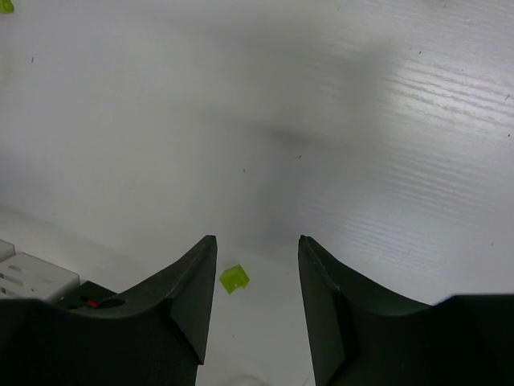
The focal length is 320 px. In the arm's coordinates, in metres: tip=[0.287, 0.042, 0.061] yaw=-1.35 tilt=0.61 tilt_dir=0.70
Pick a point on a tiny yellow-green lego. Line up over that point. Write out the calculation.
Tiny yellow-green lego: pixel (234, 277)
Going straight down, the gripper lands at: (292, 193)
Error right in the picture ≈ -0.044 m
Error up in the picture ≈ -0.072 m
Picture right, in the arm's axes = (cos(yaw), sin(yaw)) = (cos(-1.35), sin(-1.35)) = (0.219, -0.976)
Picture up, in the arm's axes = (-sin(yaw), cos(yaw)) = (0.976, 0.219)
Move = error right × picture right + error up × picture up = -0.044 × (0.219, -0.976) + (-0.072) × (0.976, 0.219) = (-0.080, 0.027) m
New position = tip + move = (0.287, 0.042) + (-0.080, 0.027) = (0.207, 0.069) m
Length of the move = √((-0.080)² + 0.027²) = 0.084 m
Lined up to begin with (within 0.02 m)? 0.084 ≥ 0.02, so no
